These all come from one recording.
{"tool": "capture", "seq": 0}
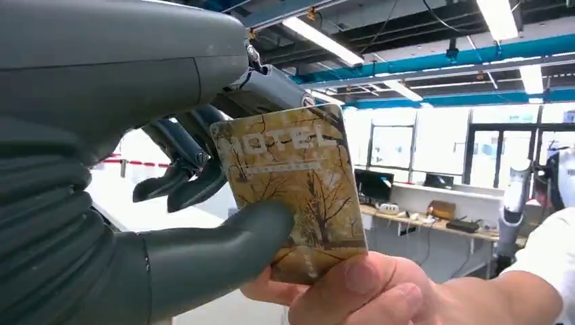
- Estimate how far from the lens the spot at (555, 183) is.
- around 4.5 ft
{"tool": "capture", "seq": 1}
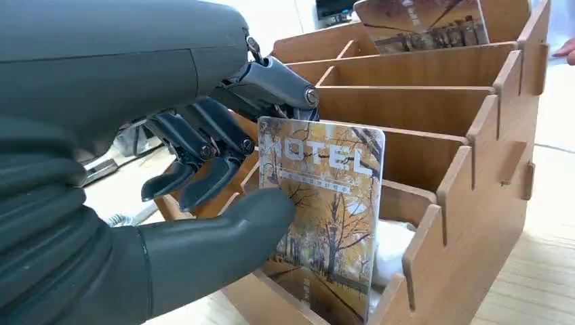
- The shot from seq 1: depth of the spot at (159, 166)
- around 1.7 ft
